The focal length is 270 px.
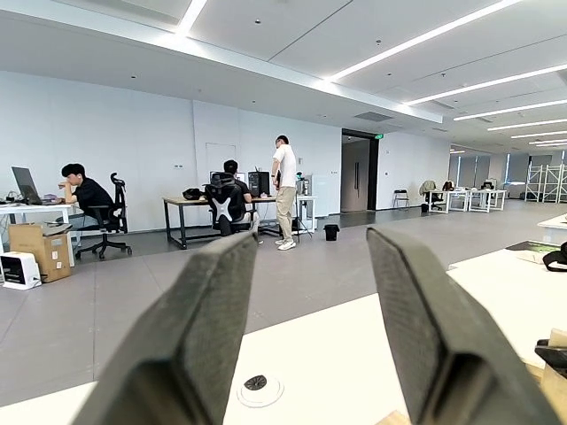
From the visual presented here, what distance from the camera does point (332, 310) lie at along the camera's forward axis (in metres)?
0.537

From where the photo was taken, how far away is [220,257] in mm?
70

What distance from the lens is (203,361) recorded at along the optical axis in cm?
6.2

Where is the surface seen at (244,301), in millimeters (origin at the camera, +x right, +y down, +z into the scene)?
(-17, 24, 85)

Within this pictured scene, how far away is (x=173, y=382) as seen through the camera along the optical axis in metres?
0.055

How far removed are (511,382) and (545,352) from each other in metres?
0.322

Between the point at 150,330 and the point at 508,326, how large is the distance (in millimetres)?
617

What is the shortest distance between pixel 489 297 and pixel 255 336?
0.525 meters

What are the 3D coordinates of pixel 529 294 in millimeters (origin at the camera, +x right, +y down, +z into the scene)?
(537, 159, 625)

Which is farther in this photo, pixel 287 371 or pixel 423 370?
pixel 287 371

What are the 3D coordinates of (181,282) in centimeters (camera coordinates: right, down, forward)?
(-2.9, 1.4, 6.5)

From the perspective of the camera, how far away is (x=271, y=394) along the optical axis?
332mm

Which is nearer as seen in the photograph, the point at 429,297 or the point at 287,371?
the point at 429,297

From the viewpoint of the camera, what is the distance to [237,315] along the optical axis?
0.079 m

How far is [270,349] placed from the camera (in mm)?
418

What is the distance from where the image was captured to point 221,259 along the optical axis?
0.069m

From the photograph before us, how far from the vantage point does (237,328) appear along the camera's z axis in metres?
0.079

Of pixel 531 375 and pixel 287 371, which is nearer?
pixel 531 375

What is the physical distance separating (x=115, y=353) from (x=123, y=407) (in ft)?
0.035

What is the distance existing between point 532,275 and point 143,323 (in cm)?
97.1
